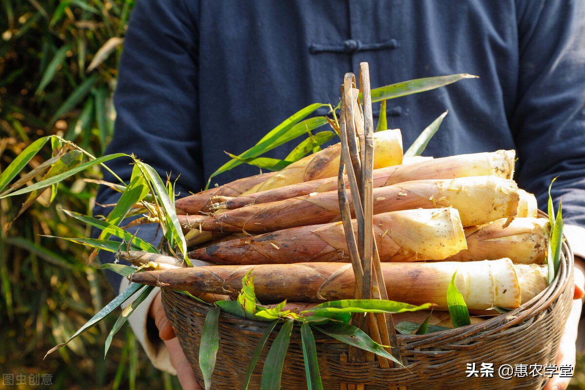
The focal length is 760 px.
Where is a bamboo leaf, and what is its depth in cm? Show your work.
Location: (413, 87)
Endpoints: (335, 108), (477, 76)
Apparent span = √((477 - 335)² + (108 - 76)²) = 146 px
Real span ≈ 15.5 cm
Depth = focal length × real span / apparent span = 760 × 15.5 / 146 = 80.7 cm
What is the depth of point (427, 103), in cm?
98.5
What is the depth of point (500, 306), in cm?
66.0
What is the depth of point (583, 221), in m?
0.849
